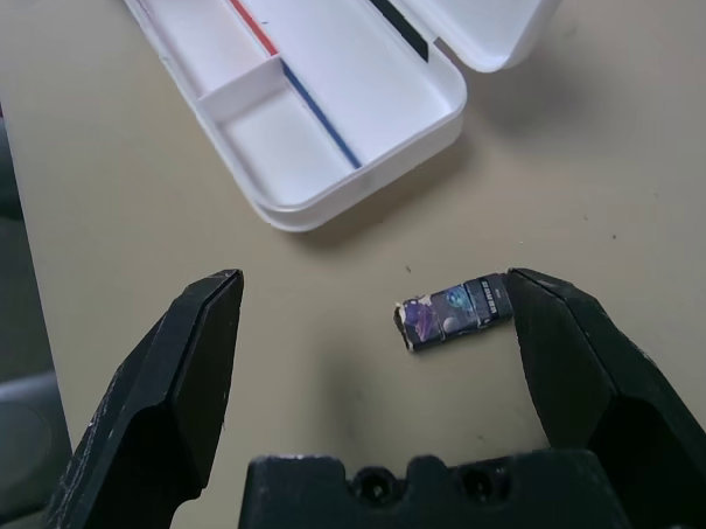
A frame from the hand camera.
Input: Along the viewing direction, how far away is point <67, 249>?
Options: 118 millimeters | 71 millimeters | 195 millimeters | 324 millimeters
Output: 195 millimeters
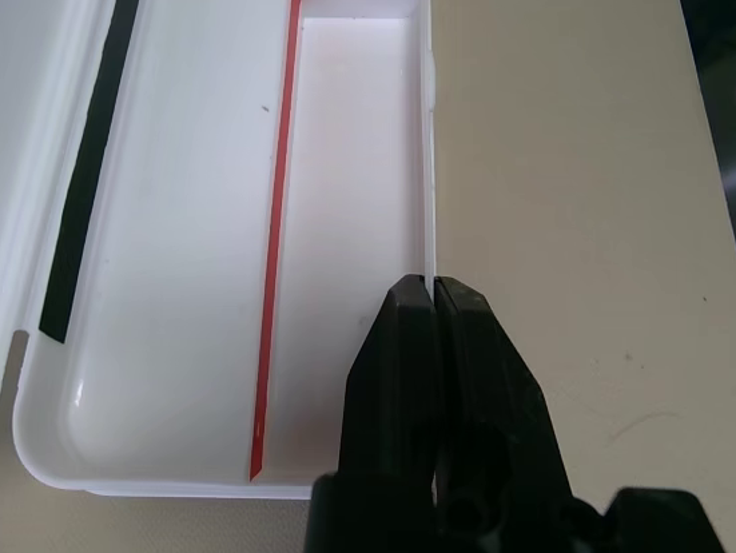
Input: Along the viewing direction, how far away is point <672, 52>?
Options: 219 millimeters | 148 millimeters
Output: 148 millimeters
